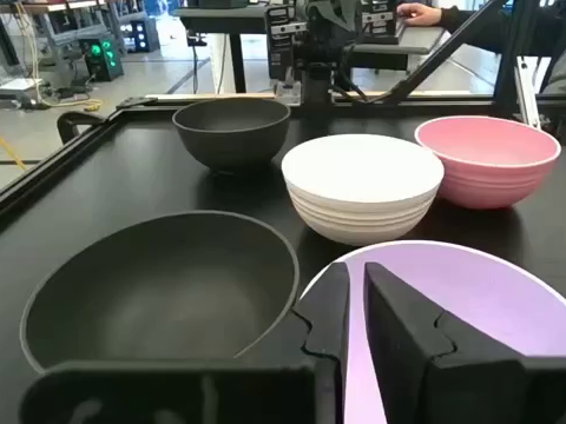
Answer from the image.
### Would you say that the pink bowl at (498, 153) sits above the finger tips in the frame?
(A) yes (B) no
A

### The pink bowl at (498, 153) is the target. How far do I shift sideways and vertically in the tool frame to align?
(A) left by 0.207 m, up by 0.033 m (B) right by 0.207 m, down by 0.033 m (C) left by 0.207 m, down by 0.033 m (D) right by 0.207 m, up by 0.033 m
B

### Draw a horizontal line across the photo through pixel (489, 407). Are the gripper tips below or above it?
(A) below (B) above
B

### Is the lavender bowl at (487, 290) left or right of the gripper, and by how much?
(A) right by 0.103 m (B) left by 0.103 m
A

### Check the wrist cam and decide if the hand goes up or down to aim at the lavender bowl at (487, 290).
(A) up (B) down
B

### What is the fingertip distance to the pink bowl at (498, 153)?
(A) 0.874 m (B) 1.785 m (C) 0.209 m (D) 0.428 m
D

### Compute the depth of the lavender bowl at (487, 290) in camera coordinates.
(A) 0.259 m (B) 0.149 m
A

